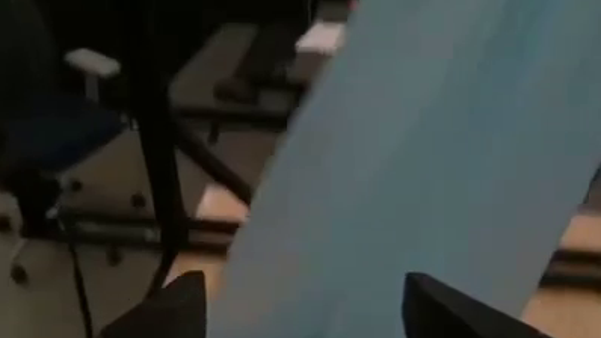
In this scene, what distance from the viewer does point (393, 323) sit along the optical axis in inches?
5.47

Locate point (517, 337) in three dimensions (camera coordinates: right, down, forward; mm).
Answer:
(32, 25, 73)

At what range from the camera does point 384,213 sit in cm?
14.0

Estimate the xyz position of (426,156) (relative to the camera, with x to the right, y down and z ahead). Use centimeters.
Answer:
(3.5, -0.3, 14.5)

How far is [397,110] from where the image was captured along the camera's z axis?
14.2 centimetres

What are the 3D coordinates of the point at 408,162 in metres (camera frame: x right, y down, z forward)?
(0.030, -0.002, 0.142)

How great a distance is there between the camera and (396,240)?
0.14 meters

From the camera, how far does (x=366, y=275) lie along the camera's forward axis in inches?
5.39

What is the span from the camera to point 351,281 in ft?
0.44

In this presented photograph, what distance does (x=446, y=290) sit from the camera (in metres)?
0.09

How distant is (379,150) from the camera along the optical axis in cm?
14.0

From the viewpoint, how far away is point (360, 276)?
0.447 feet
